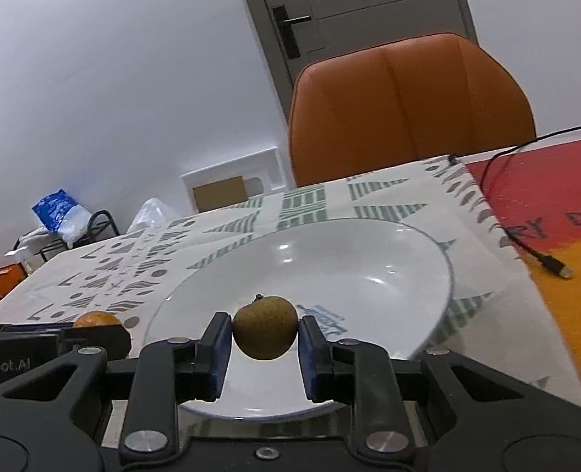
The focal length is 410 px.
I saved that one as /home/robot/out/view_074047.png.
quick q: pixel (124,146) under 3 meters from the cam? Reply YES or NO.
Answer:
YES
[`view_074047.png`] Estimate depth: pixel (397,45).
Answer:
Approx. 0.8 meters
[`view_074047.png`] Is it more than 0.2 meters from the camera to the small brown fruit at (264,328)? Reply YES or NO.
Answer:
NO
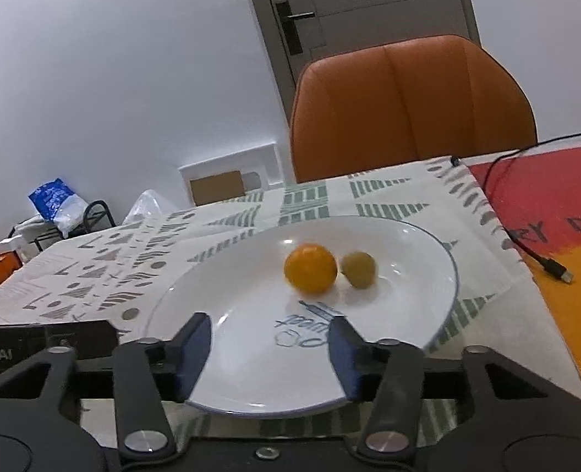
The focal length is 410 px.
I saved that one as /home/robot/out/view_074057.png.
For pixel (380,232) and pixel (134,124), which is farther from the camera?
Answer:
Pixel (134,124)
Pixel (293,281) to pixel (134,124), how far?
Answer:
Approx. 1.7 meters
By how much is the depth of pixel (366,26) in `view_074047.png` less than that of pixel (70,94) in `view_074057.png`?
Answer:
0.2 meters
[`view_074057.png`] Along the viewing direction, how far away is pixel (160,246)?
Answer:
Approx. 0.5 meters
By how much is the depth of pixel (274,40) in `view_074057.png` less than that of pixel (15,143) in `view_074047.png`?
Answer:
0.3 meters
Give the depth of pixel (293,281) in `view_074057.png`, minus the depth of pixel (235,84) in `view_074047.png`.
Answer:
-1.4 meters
